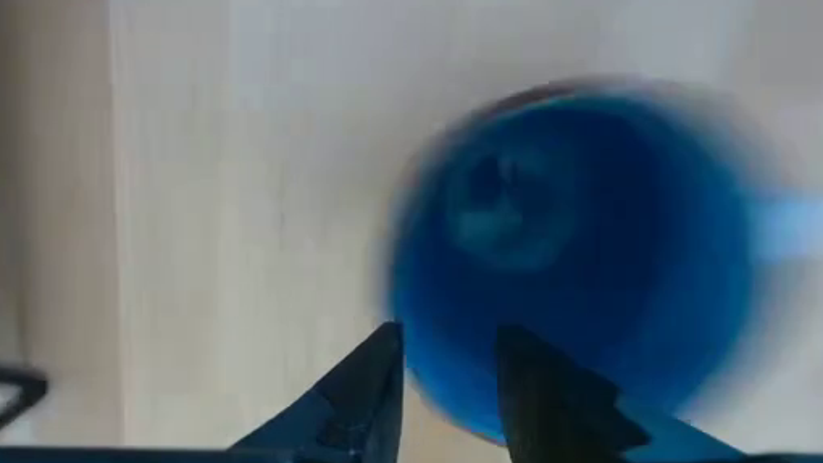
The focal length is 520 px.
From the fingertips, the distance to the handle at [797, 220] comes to 17 centimetres.
